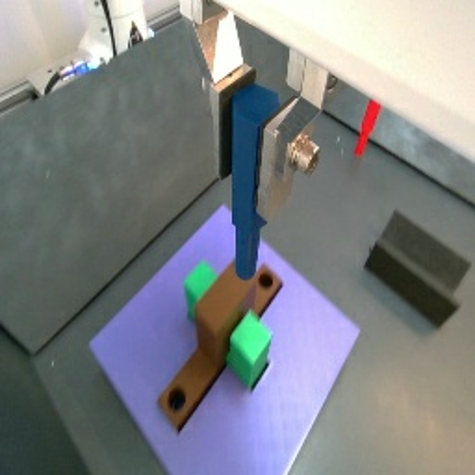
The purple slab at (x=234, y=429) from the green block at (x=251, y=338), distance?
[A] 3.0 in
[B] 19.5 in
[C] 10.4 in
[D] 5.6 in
[A]
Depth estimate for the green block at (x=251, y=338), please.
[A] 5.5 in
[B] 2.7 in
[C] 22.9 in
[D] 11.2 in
[D]
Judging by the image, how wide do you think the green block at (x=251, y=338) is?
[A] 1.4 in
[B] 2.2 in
[A]
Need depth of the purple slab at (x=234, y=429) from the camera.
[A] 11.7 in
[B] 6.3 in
[A]
